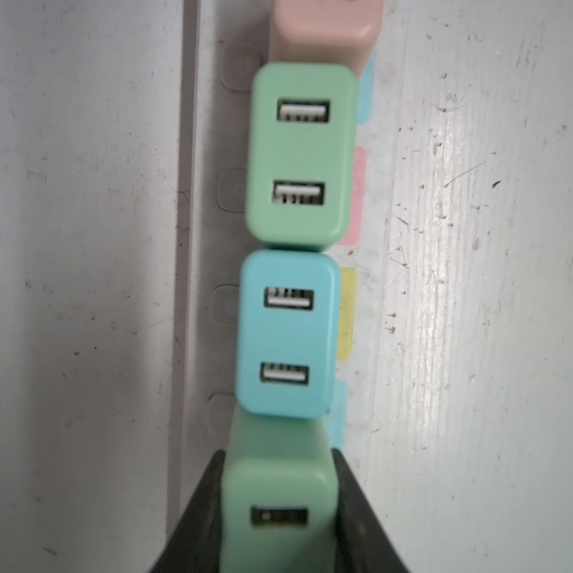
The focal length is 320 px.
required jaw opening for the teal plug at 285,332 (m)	0.025
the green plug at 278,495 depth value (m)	0.070
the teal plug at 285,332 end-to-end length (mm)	40
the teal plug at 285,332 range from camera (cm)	8.2
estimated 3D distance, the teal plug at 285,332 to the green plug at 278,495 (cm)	3.4
